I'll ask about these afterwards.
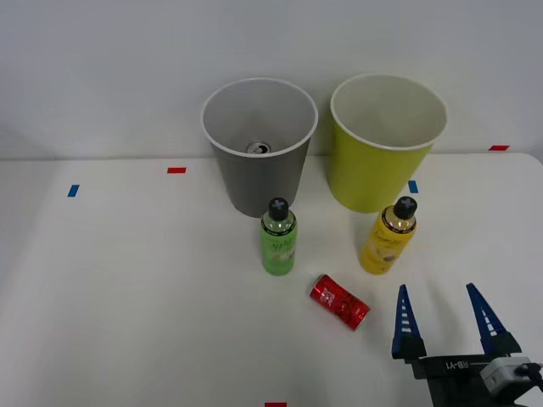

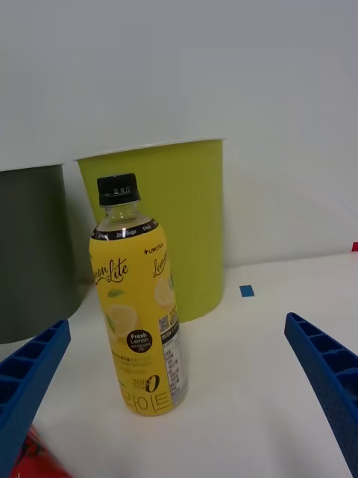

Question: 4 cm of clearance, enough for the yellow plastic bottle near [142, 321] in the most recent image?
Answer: no

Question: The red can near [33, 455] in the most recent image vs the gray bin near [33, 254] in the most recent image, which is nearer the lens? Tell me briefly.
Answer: The red can is closer.

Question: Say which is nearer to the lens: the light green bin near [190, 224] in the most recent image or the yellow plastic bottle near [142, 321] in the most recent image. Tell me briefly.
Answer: Pretty sure it's the yellow plastic bottle.

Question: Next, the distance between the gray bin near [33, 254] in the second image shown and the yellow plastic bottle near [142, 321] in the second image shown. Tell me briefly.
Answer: About 24.1 cm.

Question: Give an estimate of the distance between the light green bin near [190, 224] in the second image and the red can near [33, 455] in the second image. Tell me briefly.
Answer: Estimated: 25.5 cm.

